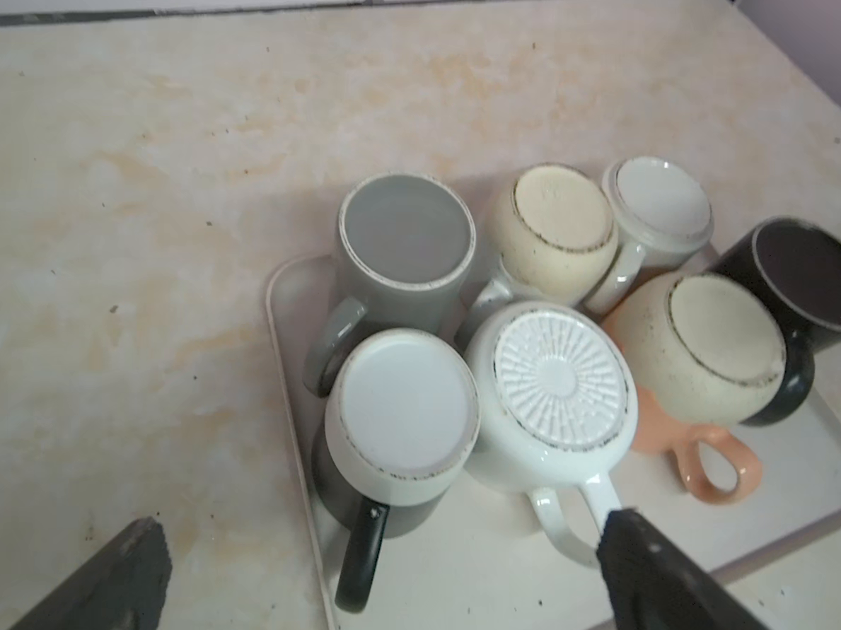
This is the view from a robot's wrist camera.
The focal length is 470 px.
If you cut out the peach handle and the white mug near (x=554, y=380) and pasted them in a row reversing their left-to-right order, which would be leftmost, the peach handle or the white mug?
the peach handle
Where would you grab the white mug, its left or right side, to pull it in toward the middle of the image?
left
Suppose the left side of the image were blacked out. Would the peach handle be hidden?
no
